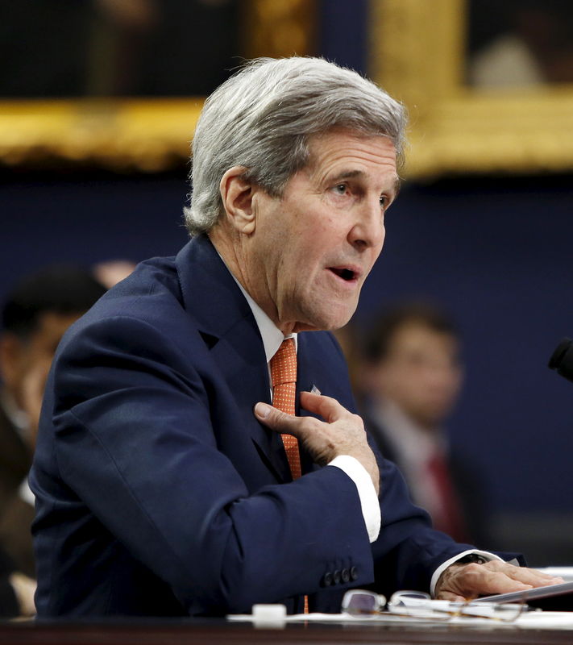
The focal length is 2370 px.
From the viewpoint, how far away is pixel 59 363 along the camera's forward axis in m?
3.89

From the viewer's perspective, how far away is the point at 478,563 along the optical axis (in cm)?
434

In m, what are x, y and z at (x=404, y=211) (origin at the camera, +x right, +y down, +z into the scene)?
(0.52, -0.49, 10.52)

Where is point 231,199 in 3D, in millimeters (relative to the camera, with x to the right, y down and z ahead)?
(-100, -225, 4344)

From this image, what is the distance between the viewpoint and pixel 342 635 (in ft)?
8.93

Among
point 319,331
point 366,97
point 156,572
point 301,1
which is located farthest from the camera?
point 301,1

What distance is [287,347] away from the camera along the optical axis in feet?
14.9

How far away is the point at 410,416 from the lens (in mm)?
9766

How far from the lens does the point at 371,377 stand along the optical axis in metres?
9.84

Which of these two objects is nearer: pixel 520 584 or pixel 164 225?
pixel 520 584

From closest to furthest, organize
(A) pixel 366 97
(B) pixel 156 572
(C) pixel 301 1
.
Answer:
(B) pixel 156 572, (A) pixel 366 97, (C) pixel 301 1

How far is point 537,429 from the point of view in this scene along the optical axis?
10.4 meters

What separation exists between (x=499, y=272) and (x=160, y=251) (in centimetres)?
153

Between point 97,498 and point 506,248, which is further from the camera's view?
point 506,248

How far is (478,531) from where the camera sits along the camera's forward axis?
9.62 meters

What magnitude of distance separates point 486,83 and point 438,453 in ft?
5.66

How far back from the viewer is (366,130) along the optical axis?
14.0ft

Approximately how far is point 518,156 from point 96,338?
21.5ft

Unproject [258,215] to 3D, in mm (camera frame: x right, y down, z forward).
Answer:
(-51, -194, 4312)

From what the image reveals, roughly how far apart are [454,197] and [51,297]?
3.46m

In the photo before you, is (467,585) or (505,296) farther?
(505,296)

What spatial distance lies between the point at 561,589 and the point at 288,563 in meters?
0.40

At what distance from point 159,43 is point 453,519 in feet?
8.60
